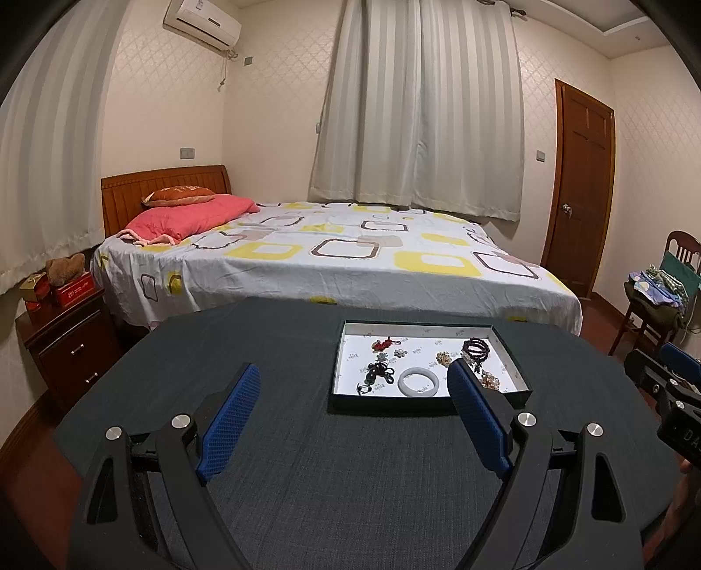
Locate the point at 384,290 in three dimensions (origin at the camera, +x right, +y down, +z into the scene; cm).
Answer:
(8.2, -0.8, 72.5)

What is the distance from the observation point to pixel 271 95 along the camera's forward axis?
1.734 m

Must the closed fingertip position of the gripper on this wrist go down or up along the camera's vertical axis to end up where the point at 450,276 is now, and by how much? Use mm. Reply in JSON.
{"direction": "up", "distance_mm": 80}

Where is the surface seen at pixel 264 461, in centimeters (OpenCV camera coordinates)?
(-11.4, 21.5, 28.1)

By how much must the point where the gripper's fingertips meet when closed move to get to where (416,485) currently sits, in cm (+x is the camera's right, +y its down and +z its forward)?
(7.6, 19.8, 12.9)

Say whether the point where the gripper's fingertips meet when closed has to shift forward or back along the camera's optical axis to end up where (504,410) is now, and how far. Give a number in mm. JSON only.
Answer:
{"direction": "back", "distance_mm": 55}

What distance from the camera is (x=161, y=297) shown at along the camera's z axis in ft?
2.724

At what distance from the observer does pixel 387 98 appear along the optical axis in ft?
5.252

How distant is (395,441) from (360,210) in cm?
164.3

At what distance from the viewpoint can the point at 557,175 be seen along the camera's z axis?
1639 millimetres

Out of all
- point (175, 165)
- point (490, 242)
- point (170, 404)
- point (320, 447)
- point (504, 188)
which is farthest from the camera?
point (504, 188)

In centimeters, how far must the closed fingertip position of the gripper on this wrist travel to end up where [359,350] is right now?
38.7

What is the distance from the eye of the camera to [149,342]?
474 millimetres

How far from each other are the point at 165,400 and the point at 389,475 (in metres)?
0.368

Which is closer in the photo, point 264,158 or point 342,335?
point 342,335

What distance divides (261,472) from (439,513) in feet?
0.723

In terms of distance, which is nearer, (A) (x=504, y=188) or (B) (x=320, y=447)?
(B) (x=320, y=447)

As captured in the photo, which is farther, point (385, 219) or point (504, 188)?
point (504, 188)

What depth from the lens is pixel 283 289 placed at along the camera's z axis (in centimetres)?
76.2

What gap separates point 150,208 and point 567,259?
3214 mm

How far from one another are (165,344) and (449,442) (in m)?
0.579

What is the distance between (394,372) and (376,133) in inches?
71.77

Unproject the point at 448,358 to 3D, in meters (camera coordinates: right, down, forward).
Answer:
(0.181, 0.125, 0.481)

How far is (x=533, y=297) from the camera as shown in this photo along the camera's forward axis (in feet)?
2.185

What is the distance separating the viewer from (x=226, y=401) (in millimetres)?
85

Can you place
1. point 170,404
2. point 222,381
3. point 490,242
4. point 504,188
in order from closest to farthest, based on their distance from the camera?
point 170,404, point 222,381, point 490,242, point 504,188

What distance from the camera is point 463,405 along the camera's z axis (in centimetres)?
9.6
